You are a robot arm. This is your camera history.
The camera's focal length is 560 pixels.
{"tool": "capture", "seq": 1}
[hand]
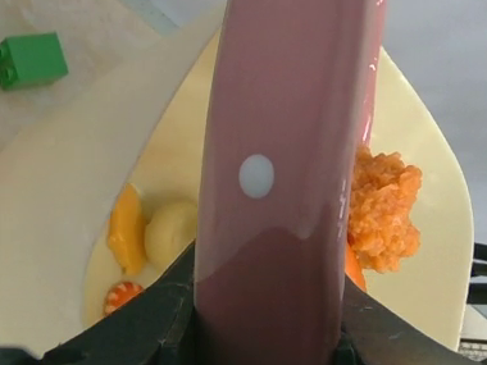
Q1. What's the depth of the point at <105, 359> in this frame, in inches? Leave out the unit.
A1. 2.9

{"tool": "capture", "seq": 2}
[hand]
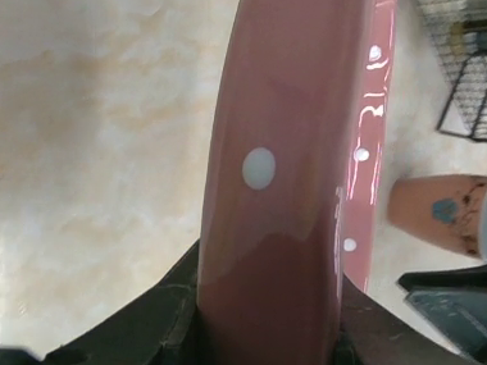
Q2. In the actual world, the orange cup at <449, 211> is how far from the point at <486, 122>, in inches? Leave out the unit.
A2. 9.6

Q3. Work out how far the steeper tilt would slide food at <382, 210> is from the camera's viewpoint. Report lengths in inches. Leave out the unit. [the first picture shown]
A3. 5.9

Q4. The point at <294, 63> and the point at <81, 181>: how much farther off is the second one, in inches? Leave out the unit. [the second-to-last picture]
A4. 4.2

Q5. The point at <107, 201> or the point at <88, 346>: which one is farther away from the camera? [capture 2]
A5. point at <107, 201>

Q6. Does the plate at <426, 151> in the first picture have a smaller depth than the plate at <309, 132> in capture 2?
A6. no

